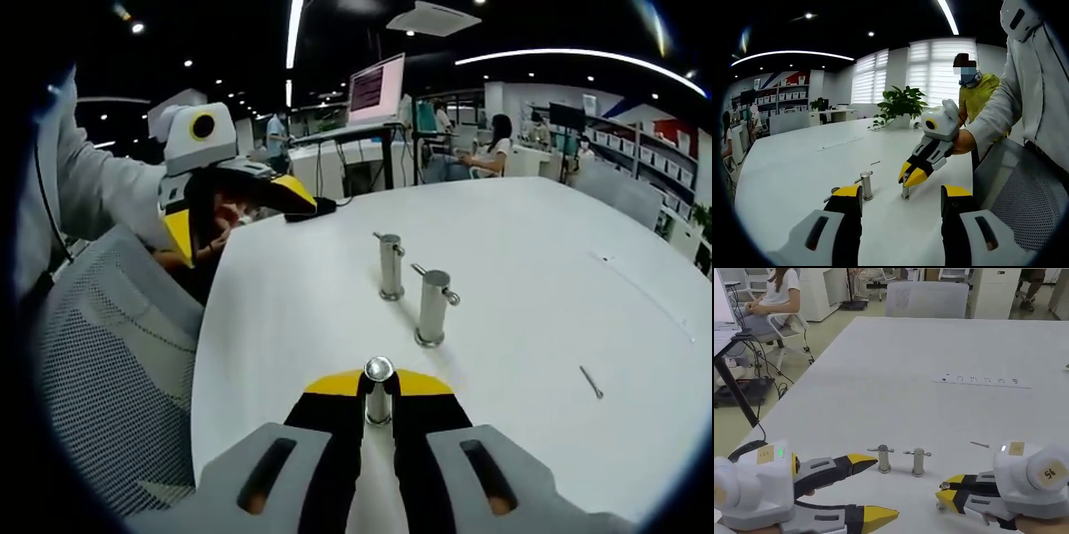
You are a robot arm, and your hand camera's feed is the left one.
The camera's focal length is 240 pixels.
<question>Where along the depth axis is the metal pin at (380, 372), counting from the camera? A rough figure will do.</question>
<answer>Approx. 4 inches</answer>
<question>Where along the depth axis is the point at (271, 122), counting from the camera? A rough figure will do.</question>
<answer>Approx. 101 inches</answer>
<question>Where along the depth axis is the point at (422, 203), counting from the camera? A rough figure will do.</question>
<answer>Approx. 19 inches</answer>
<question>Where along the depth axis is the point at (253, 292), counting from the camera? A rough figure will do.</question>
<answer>Approx. 10 inches</answer>
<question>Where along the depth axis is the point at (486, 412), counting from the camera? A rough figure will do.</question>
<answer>Approx. 5 inches</answer>
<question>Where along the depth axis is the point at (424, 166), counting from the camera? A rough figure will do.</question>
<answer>Approx. 76 inches</answer>
